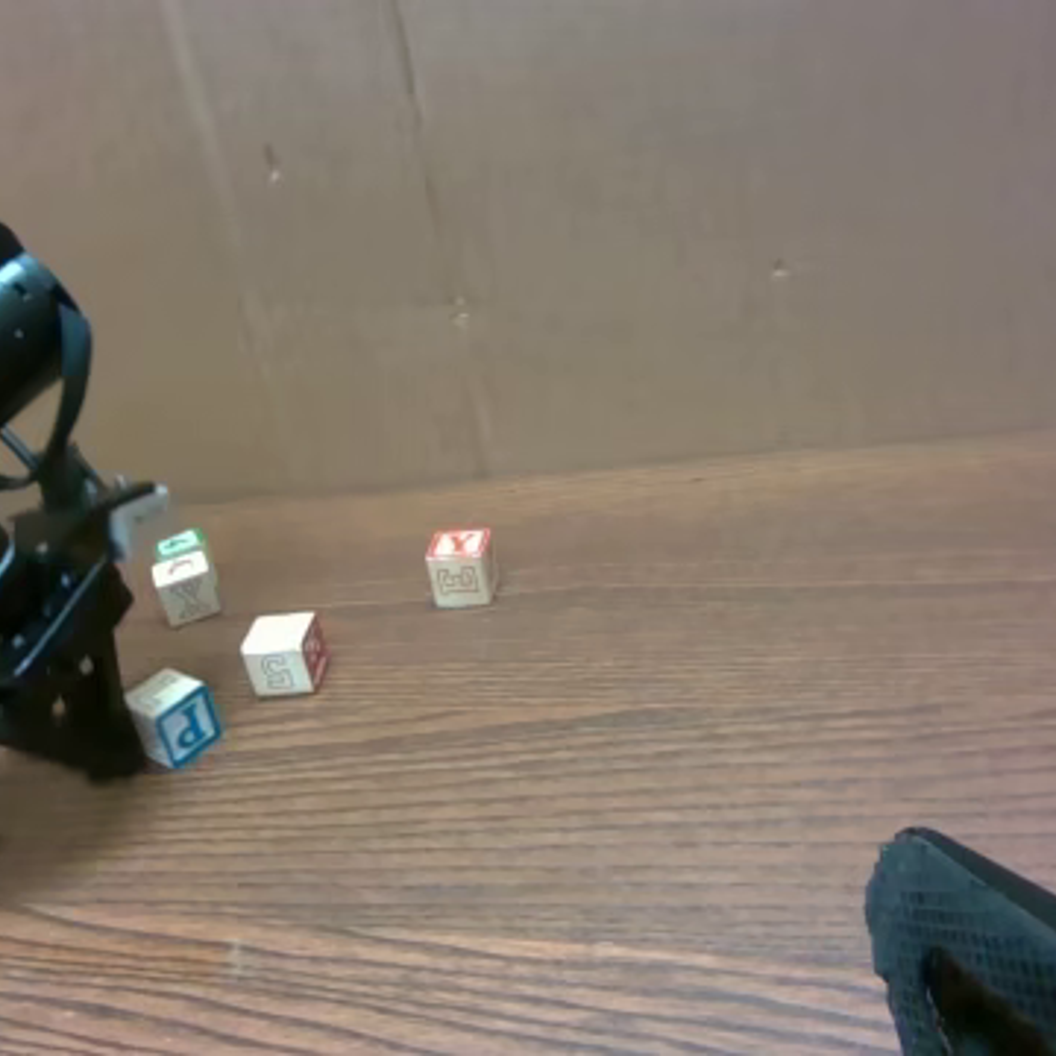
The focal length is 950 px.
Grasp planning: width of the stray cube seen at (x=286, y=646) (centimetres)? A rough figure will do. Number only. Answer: 4
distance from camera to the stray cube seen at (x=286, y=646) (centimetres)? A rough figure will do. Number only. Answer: 45
